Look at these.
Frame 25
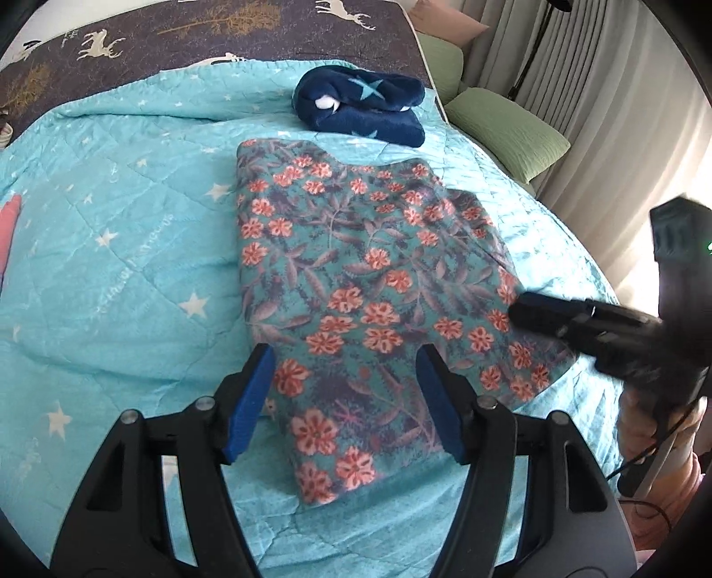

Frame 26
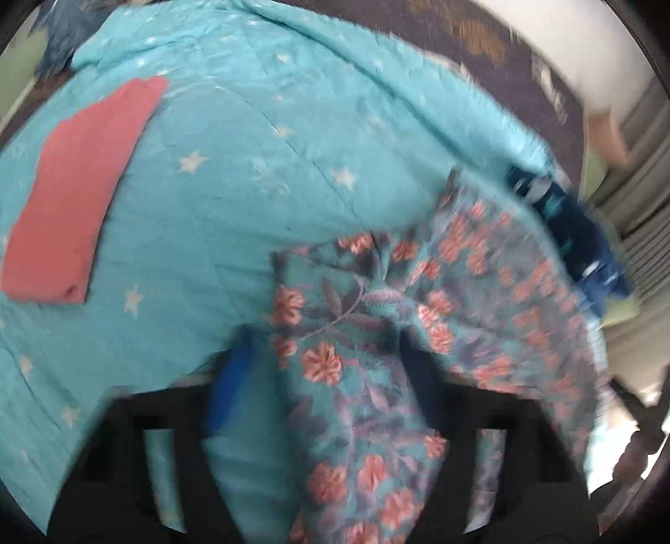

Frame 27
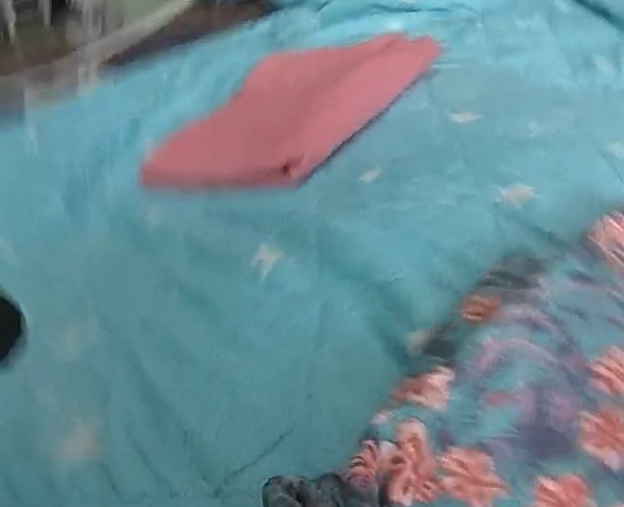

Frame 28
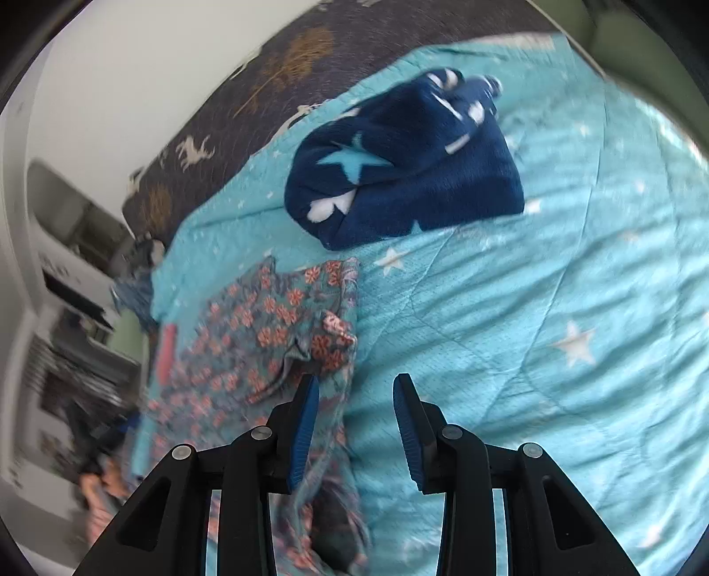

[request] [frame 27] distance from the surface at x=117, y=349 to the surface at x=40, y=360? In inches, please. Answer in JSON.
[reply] {"value_in": 2.3}
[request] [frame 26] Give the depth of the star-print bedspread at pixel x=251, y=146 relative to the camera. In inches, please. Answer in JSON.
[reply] {"value_in": 7.5}
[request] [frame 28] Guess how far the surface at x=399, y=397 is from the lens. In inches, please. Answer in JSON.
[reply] {"value_in": 4.0}
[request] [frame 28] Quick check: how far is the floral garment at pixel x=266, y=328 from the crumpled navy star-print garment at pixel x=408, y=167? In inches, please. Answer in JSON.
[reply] {"value_in": 7.9}
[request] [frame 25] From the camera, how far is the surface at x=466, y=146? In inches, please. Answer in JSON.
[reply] {"value_in": 25.3}
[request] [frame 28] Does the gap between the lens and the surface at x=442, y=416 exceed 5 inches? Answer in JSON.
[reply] {"value": false}
